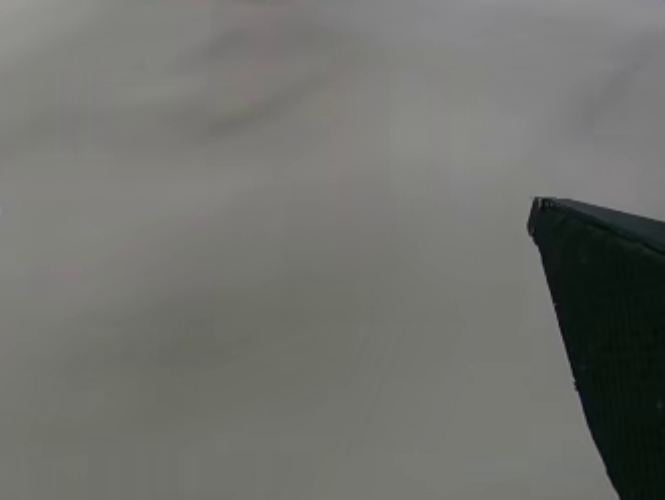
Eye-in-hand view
Guess how far the surface at (125, 101) is from the lens.
29.0 cm

Estimate the camera's range to the surface at (107, 39).
31.9 cm

what is distance of the surface at (181, 43) to the camera
32.2 cm

Taking depth into account, what's the distance between the surface at (181, 43) and the surface at (404, 15)?
10.4 cm

depth from camera for the surface at (53, 69)
30.1 cm

How far is the surface at (107, 39) from the surface at (53, 69)?
3.0 cm

How far apart, point to point, are the surface at (571, 219) and the surface at (577, 57)?
27.9 cm

How far does the surface at (577, 57) lie from the point of view of this shot?
35.4 cm

